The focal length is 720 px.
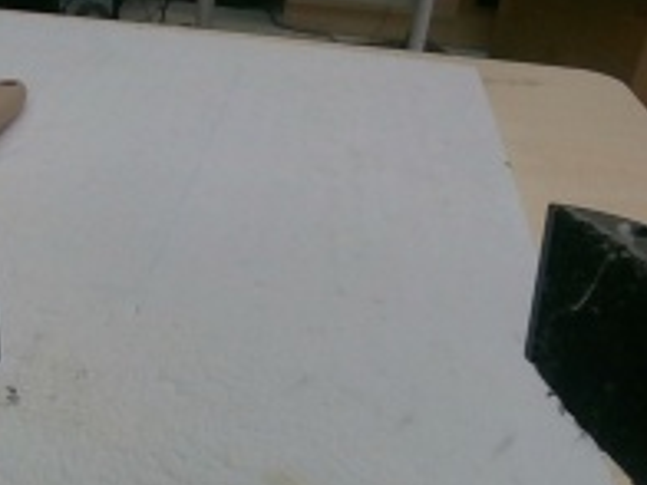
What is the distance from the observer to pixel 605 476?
0.585 ft

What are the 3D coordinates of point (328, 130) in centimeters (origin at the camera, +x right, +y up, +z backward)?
(0.1, 5.0, -32.2)

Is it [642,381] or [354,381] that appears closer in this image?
[642,381]

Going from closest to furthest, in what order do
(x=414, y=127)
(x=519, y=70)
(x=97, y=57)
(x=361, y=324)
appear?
(x=361, y=324)
(x=414, y=127)
(x=97, y=57)
(x=519, y=70)

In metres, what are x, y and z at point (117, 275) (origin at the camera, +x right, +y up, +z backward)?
(-0.063, -0.010, -0.213)

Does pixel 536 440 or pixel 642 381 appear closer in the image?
pixel 642 381

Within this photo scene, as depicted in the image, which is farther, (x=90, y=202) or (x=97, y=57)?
(x=97, y=57)

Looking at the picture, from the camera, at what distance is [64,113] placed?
0.31 meters

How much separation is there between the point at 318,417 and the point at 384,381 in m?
0.02

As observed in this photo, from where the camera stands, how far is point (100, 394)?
0.565ft

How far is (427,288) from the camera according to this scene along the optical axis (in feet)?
0.76

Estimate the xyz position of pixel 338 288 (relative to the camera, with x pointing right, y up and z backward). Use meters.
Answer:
(0.004, -0.014, -0.224)

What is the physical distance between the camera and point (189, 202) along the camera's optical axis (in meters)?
0.26

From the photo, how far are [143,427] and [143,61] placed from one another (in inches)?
10.07

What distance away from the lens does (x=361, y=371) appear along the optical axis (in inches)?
7.67

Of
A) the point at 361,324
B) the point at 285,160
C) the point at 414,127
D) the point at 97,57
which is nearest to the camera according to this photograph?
the point at 361,324

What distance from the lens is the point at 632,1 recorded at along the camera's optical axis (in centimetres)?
196.8

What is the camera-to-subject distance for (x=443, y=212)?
0.894 ft

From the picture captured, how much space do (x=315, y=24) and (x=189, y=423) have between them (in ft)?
8.67

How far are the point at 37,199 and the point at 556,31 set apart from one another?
7.118 feet

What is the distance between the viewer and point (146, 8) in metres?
2.60

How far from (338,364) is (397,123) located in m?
0.17

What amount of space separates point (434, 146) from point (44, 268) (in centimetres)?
17.9
